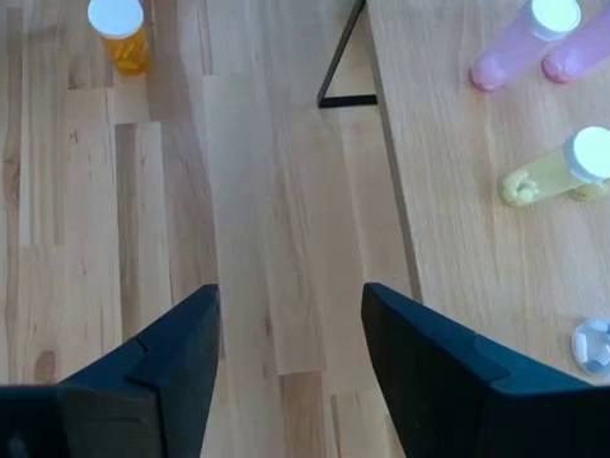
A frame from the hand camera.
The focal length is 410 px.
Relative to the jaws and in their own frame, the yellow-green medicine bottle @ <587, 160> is 14.7 centimetres right, 1.8 centimetres up and 9.9 centimetres forward.
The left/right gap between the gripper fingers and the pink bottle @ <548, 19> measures 13.9 centimetres right.
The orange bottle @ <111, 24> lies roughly 33.7 centimetres from the fingertips.
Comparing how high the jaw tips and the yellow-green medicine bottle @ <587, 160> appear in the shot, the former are lower.
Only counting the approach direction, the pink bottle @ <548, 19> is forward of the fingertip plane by 14.1 centimetres.
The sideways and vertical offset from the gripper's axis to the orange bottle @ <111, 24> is 13.7 centimetres left and 9.7 centimetres up.
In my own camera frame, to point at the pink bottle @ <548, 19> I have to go up.
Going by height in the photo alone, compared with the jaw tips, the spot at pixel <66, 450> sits lower.
